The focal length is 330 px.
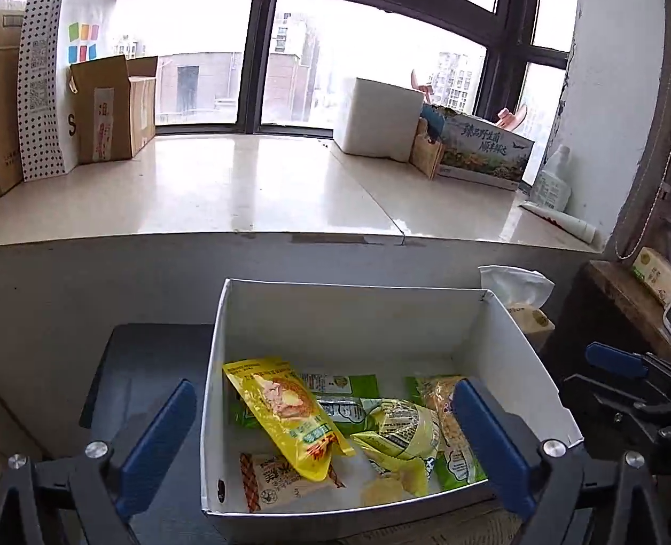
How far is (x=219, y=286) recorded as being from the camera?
0.371 metres

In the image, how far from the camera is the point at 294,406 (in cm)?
25.9

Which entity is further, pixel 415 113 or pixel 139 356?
pixel 415 113

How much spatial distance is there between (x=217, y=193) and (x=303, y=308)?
220 millimetres

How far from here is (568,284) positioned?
57.3 centimetres

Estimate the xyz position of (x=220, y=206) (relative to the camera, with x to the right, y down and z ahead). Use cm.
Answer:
(-14.3, -8.4, 38.9)

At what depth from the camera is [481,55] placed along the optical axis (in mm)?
802

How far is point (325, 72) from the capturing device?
760 mm

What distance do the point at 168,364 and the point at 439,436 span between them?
30.3 cm

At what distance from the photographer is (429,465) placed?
0.771ft

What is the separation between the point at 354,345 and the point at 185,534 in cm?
25.8

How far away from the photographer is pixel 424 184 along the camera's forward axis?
61.2 centimetres

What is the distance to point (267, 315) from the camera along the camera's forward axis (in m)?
0.312

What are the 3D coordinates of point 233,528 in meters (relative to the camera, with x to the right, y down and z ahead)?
(-0.062, 0.156, 0.149)

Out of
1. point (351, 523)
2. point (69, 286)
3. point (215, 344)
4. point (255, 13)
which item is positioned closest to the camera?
point (351, 523)

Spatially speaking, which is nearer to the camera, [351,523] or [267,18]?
[351,523]

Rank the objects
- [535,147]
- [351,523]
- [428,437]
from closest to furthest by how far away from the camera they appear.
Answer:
[351,523], [428,437], [535,147]

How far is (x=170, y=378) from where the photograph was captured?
0.316 metres

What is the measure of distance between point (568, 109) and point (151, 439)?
3.141 feet

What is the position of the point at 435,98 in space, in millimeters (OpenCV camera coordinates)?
(305, -533, 869)

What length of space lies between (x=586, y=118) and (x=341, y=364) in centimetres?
79.7

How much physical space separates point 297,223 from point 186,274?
142mm
